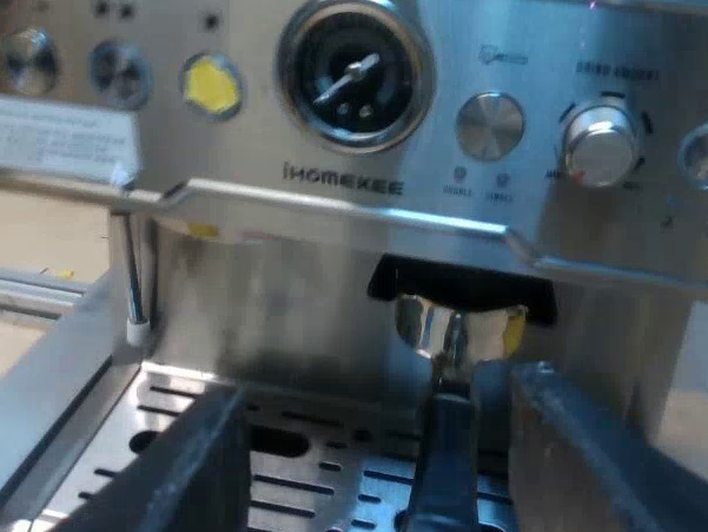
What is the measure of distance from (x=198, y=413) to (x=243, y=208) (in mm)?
143

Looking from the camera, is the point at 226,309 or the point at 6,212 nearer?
the point at 226,309

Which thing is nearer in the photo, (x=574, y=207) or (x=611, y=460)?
(x=611, y=460)

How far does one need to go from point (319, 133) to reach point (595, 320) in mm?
207

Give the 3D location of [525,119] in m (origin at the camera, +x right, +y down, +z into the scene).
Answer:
(0.052, -0.044, 0.216)

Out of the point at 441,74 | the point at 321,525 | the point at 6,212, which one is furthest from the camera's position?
the point at 6,212

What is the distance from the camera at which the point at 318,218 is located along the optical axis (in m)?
0.24

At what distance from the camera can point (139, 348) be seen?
0.43 metres

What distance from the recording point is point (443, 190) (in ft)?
0.76

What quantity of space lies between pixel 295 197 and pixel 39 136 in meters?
0.09

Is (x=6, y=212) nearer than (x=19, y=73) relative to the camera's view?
No

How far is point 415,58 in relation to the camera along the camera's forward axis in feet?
0.69

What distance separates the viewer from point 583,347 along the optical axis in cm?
37.8

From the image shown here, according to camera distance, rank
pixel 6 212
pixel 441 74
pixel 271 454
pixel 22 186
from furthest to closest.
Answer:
pixel 6 212 > pixel 271 454 > pixel 22 186 > pixel 441 74

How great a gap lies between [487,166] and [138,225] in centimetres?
22.9

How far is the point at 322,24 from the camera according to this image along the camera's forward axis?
210 mm

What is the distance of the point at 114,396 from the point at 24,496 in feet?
0.25

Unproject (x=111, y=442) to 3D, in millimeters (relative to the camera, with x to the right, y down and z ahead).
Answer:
(-129, 94, 388)

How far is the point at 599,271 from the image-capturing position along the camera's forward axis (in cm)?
23.7

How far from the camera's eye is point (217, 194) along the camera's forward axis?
24.5 centimetres

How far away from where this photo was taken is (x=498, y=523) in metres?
0.36

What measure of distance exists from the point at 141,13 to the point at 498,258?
136 millimetres

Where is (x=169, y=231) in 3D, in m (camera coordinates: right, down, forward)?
(-0.100, -0.018, 0.391)
